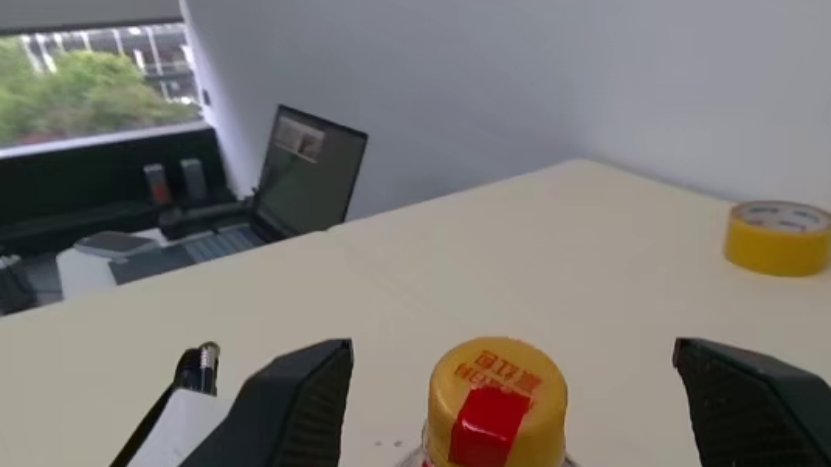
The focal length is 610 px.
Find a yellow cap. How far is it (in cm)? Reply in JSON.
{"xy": [498, 396], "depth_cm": 11.1}
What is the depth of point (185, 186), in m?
1.504
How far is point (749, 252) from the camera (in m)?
0.499
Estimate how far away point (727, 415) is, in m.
0.086
